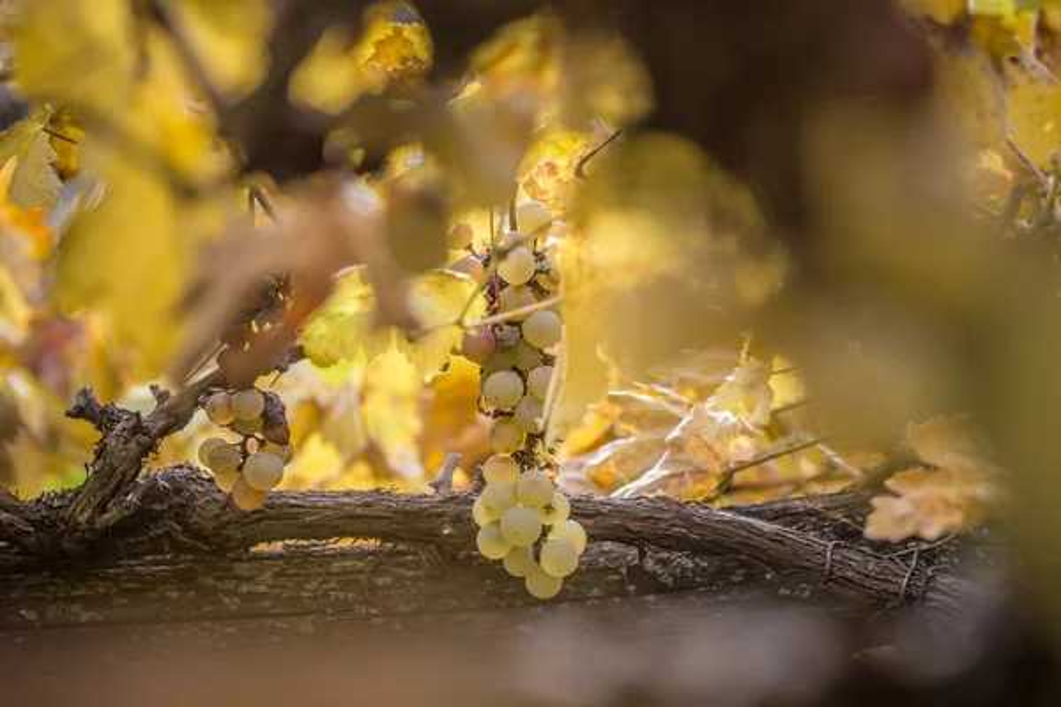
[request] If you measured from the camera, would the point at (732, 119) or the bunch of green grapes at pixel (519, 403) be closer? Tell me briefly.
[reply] Going with the point at (732, 119).
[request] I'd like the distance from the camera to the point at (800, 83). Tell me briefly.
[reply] Roughly 0.352 m.
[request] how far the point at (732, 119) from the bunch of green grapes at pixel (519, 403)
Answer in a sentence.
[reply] It's about 0.282 m.
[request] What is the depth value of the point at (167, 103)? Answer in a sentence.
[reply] It's 0.372 m away.
